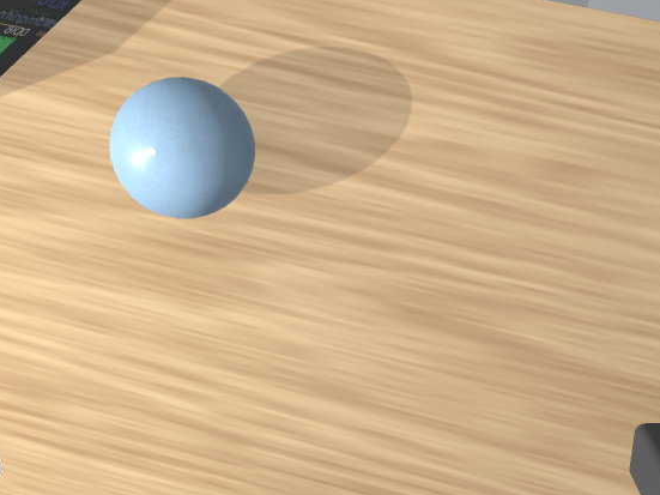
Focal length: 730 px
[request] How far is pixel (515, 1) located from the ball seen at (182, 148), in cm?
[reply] 10.9 cm
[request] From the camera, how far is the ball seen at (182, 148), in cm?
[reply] 20.7 cm
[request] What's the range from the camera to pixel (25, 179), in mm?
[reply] 267 mm
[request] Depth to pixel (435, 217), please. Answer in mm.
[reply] 236 mm
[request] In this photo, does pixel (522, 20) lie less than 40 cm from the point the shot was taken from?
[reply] yep
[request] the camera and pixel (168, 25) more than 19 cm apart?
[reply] yep
